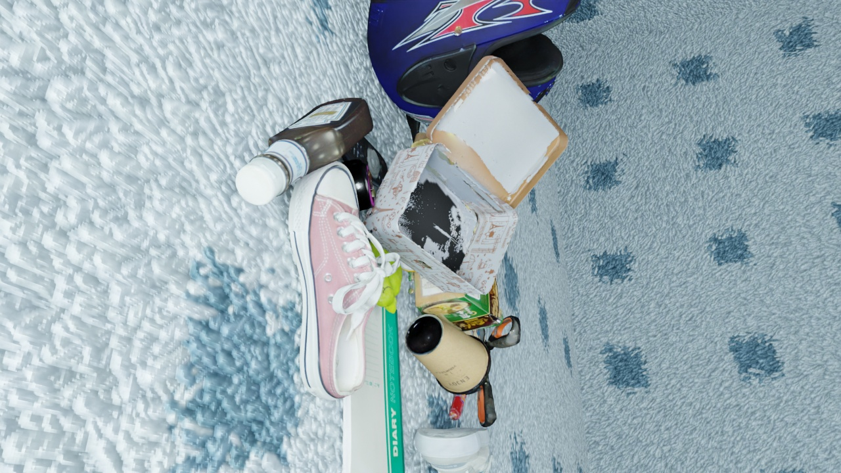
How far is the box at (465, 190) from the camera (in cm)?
77.0
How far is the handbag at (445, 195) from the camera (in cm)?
92.7
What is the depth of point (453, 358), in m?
0.823
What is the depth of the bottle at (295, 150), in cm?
57.4
